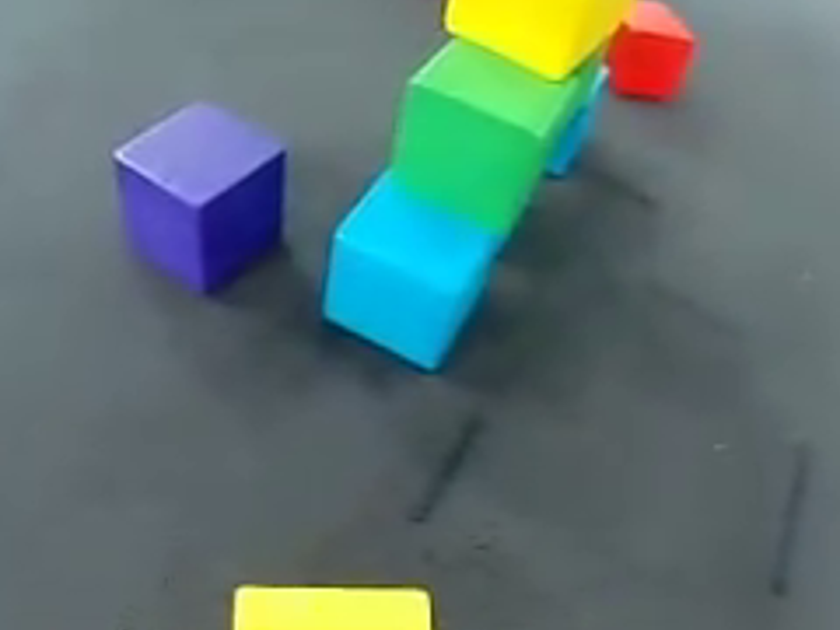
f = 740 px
Query: To get the purple cube at pixel (201, 173) sharp after focusing on the red cube at pixel (652, 50), would the focus have to move farther out?
1) yes
2) no
Result: 2
Query: Printed on a clear overhead transparency and flipped over, which side of the small solid blue cube at pixel (411, 267) would the red cube at pixel (652, 50) show up on, right or left?
1) left
2) right
Result: 1
Query: Camera's view: is leftward or rightward the way to push the small solid blue cube at pixel (411, 267) so it ends up touching the purple cube at pixel (201, 173)?
1) rightward
2) leftward
Result: 2
Query: In the camera image, which way should you move to go from the purple cube at pixel (201, 173) toward the green cube at pixel (481, 120), right or left?
1) left
2) right
Result: 2
Query: If a function returns true when its first argument is nearer the camera, does `check(the red cube at pixel (652, 50), the purple cube at pixel (201, 173))` return true?
1) yes
2) no
Result: 2
Query: To shift a digital zoom from framing the green cube at pixel (481, 120) to framing the red cube at pixel (652, 50), which horizontal direction must the view pan in the image, left or right?
1) right
2) left
Result: 1
